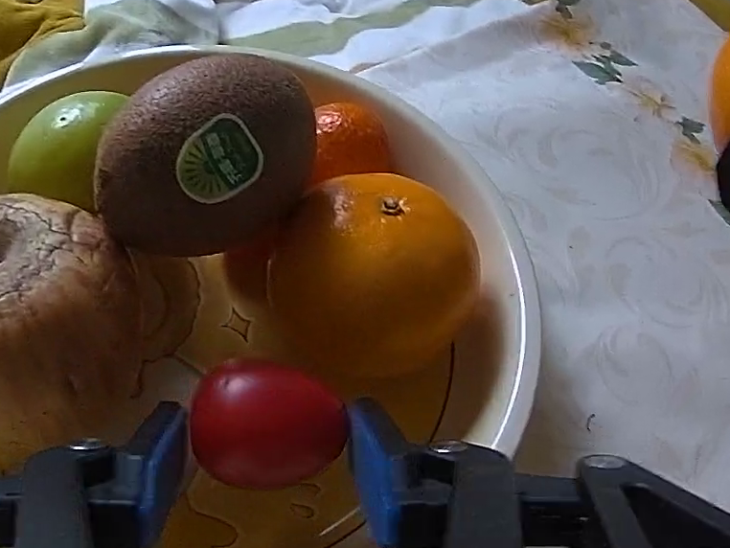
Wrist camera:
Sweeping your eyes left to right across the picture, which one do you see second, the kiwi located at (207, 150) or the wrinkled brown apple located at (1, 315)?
The kiwi.
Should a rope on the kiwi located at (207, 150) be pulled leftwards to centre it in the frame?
No.
